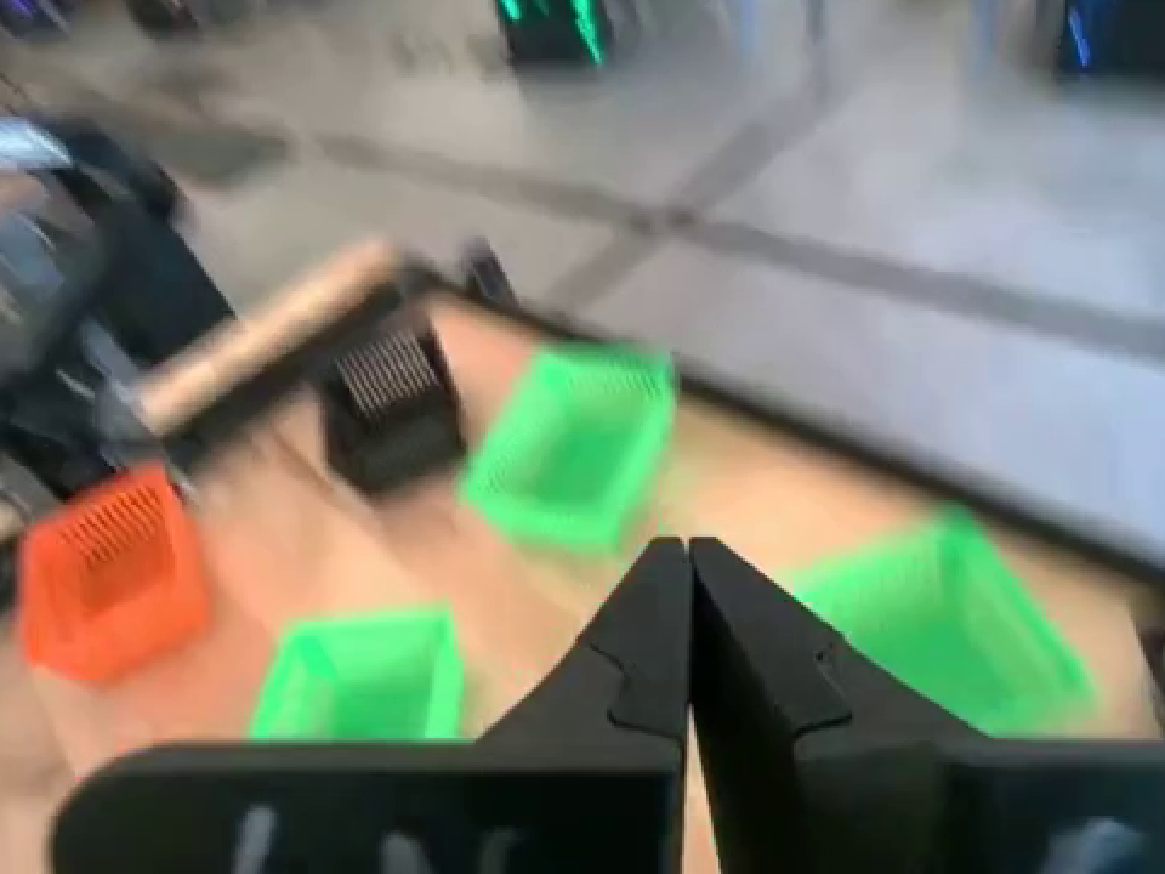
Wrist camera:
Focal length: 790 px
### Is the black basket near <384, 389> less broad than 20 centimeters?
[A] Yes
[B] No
[A] Yes

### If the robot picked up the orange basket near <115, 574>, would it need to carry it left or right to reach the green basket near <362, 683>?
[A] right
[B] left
[A] right

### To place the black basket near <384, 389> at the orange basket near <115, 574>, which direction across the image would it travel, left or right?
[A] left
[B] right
[A] left

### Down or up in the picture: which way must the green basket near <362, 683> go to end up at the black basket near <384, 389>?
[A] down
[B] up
[B] up

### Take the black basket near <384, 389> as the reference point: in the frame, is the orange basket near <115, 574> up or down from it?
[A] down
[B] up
[A] down

